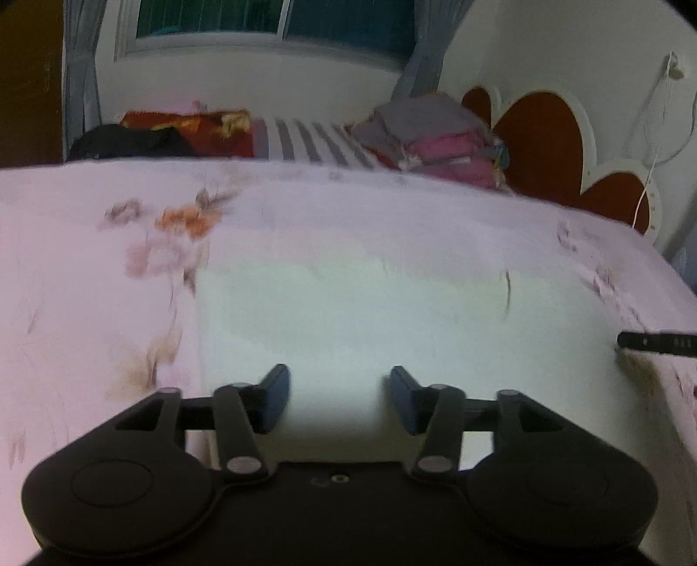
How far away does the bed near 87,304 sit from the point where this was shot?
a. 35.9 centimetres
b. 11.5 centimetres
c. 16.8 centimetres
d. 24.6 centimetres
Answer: c. 16.8 centimetres
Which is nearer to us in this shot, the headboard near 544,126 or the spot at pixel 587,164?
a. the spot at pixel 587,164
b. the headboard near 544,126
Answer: a. the spot at pixel 587,164
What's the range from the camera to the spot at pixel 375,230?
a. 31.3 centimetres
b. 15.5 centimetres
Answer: a. 31.3 centimetres
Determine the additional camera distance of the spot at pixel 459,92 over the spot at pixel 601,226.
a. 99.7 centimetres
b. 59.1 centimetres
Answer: a. 99.7 centimetres
